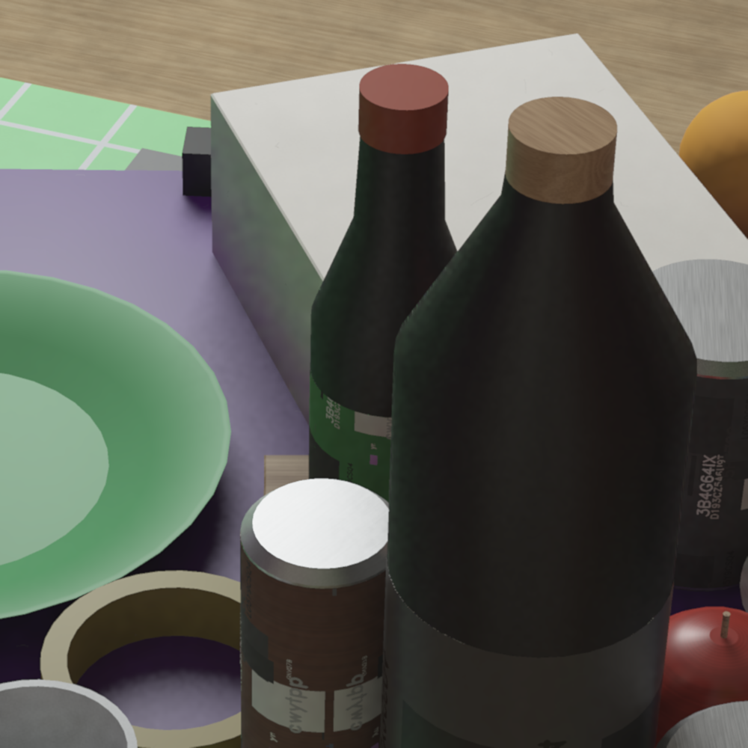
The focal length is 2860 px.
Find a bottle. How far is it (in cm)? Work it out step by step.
Pixel: (537, 466)
Opposite edges: (392, 419), (690, 430)
Size in the image = √((690 - 392)² + (430 - 419)²) = 298 px
True size ≈ 8.6 cm
Distance = focal length · true size / size in the image = 2860 · 8.6 / 298 = 82.5 cm
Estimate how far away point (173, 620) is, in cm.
107.0
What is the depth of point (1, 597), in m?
1.066
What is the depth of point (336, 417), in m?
1.006
